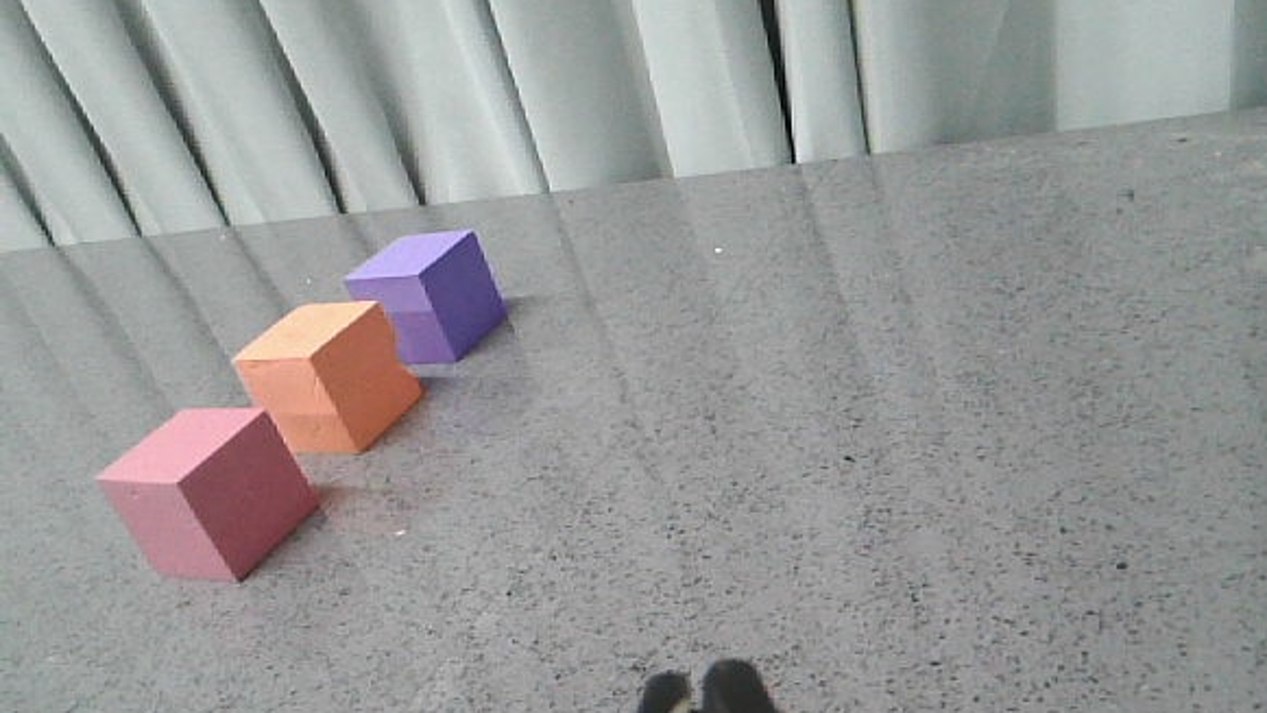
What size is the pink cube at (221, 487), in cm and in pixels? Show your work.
Real size ≈ 8.0 cm
Endpoints: (139, 541), (285, 446)
Size in pixels = √((285 − 139)² + (541 − 446)²) = 174 px
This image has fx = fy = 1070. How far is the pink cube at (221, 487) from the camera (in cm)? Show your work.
Distance from the camera = focal length × real size / size in pixels = 1070 × 8.0 / 174 = 49.2 cm
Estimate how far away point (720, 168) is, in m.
0.800
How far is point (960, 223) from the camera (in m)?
0.618
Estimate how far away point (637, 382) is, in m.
0.559
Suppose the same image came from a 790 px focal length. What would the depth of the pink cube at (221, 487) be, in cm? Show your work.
Distance from the camera = focal length × real size / size in pixels = 790 × 8.0 / 174 = 36.3 cm
